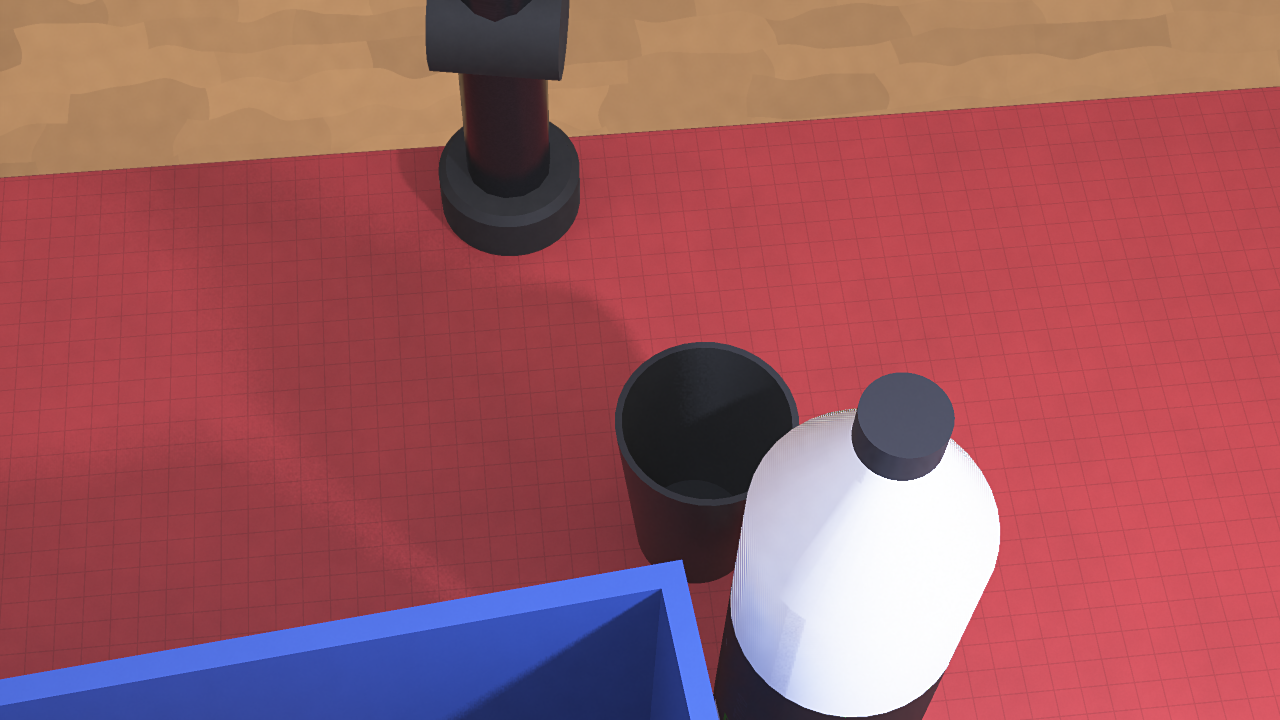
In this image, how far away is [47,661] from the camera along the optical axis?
2.803 ft

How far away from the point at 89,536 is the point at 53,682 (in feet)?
0.90

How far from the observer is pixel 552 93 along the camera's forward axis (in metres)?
2.00

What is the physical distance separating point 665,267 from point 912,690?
34.5 cm

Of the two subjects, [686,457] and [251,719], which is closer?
[251,719]

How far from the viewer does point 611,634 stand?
0.67m

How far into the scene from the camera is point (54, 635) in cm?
86.0

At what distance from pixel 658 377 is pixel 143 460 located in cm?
26.6

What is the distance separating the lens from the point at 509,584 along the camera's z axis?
0.88 meters

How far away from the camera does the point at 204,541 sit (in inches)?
34.85

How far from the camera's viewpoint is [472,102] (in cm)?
88.5

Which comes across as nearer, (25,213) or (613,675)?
(613,675)

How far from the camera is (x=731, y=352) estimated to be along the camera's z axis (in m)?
0.81

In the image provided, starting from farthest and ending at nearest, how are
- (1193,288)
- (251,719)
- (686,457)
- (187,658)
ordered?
(1193,288) > (686,457) > (251,719) > (187,658)

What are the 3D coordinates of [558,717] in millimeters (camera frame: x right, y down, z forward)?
(-32, 142, 739)

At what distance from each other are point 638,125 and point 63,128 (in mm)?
604

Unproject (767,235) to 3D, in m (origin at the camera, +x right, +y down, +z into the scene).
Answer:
(0.067, -0.065, 0.978)
